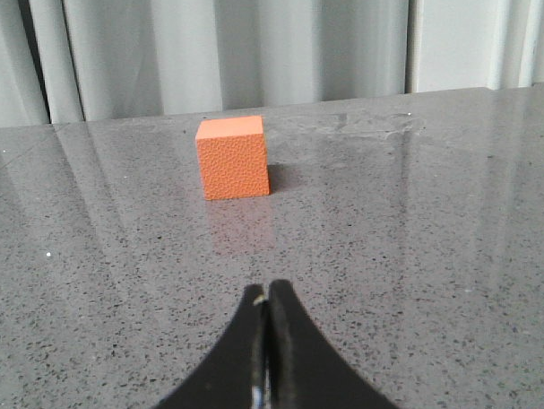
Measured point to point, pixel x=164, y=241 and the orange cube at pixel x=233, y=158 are 3.8 inches apart.
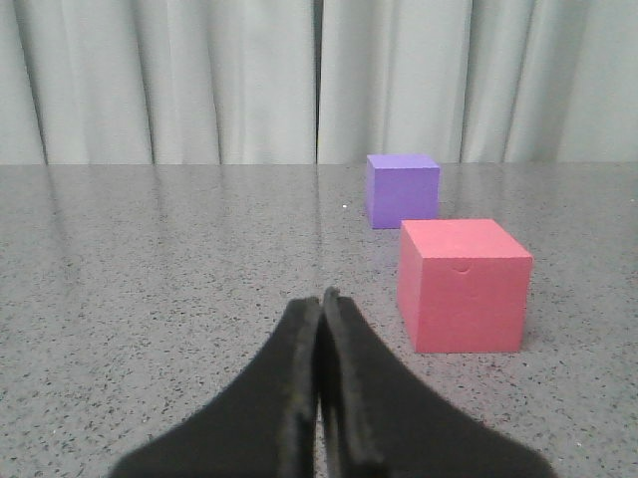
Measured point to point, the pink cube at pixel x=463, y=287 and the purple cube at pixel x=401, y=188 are 7.9 inches apart.
